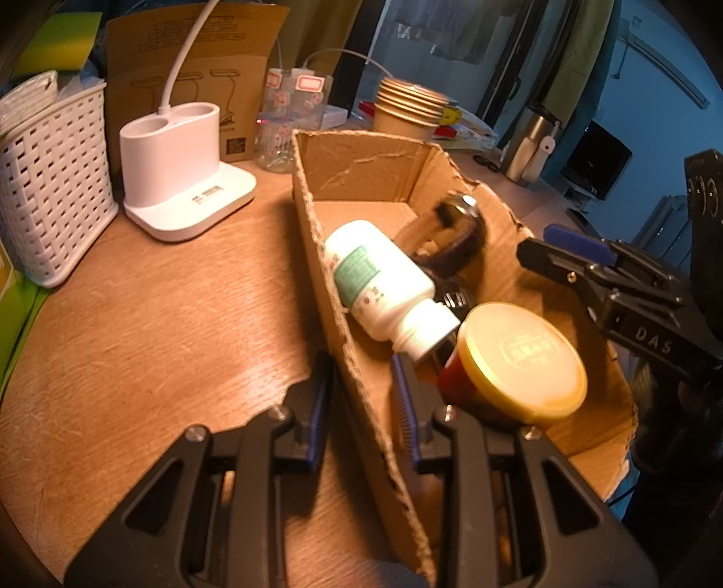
| the torn cardboard box near column 362, row 167 distance to camera (cm) | 21 |
| the white pill bottle near column 380, row 280 camera range (cm) | 13 |
| depth reading for the dark bottle near column 457, row 235 (cm) | 16 |
| distance camera to the spot at column 394, row 58 (cm) | 167 |
| z offset the spot at column 307, row 339 from the yellow lid near column 520, row 357 (cm) | 6 |
